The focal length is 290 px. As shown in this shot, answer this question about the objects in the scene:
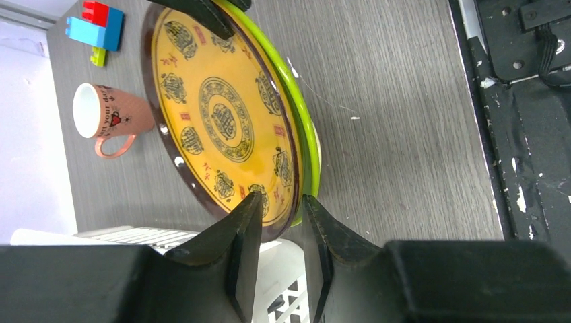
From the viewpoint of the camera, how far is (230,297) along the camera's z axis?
0.228 ft

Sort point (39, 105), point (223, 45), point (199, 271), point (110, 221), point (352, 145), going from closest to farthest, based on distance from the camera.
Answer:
point (199, 271), point (223, 45), point (352, 145), point (110, 221), point (39, 105)

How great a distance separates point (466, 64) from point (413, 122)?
0.194ft

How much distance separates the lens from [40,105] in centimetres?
59.8

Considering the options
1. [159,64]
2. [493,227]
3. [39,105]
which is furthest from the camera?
[39,105]

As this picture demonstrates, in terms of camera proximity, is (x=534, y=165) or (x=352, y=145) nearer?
(x=534, y=165)

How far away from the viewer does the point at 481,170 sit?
232 mm

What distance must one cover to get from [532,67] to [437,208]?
4.94 inches

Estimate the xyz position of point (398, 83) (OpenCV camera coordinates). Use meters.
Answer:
(0.102, -0.071, 0.260)

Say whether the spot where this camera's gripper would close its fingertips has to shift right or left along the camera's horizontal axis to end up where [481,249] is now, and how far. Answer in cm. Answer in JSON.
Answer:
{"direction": "right", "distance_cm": 2.6}

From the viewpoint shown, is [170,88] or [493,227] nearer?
[170,88]

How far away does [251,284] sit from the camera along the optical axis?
0.108 metres

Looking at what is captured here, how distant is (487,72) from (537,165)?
7.9cm

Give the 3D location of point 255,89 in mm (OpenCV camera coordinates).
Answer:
(-15, -37, 149)

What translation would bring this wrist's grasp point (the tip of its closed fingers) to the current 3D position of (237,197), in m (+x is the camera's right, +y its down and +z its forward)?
(-0.031, 0.006, 0.055)

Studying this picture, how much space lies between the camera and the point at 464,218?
24.0cm

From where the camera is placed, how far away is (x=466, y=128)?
23.5 cm

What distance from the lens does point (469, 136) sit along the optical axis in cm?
23.4

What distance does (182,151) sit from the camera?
22.9 cm

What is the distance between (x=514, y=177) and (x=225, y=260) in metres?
0.245

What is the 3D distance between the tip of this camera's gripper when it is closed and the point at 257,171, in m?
0.035

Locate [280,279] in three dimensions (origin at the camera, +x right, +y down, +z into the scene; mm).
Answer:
(-4, 99, 244)

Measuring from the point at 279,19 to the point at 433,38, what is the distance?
161 millimetres

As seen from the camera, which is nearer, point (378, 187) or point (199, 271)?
point (199, 271)

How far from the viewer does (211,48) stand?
0.526 ft

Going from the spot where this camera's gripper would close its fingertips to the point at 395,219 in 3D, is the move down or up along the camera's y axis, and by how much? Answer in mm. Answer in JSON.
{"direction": "down", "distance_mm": 34}

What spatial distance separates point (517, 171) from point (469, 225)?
0.181ft
